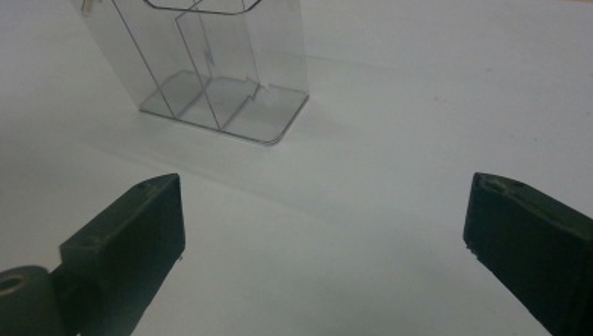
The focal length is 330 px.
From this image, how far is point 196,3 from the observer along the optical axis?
0.709 ft

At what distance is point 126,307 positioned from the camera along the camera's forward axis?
67 millimetres

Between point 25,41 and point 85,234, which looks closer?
point 85,234

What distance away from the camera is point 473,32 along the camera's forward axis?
27.3cm

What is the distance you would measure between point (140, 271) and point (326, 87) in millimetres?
204

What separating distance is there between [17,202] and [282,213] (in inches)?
6.90

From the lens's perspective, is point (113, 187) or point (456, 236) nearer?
point (456, 236)

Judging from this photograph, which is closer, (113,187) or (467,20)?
(113,187)

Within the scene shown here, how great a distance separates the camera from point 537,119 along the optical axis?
203 mm

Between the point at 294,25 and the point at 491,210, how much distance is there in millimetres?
159

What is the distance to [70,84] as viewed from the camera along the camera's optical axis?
30.4cm

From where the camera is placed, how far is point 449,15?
295mm

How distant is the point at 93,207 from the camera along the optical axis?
7.86 inches

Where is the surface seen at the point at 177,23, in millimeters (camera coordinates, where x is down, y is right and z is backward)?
(-75, -62, -169)

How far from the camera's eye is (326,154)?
20.5 cm

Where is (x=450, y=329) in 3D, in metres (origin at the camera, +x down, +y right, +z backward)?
(0.066, 0.063, -0.134)

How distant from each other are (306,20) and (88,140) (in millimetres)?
221
